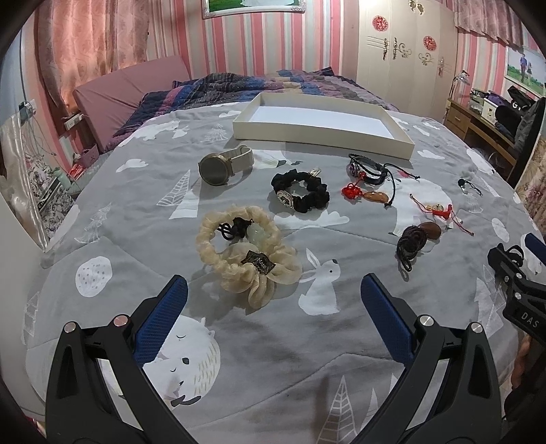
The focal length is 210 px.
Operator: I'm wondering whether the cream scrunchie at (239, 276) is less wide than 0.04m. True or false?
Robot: false
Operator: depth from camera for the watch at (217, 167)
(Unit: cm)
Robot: about 25.0cm
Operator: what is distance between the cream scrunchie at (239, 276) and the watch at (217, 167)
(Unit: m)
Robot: about 0.151m
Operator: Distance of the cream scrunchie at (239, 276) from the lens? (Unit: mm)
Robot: about 153mm
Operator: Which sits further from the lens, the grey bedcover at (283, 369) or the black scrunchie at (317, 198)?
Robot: the black scrunchie
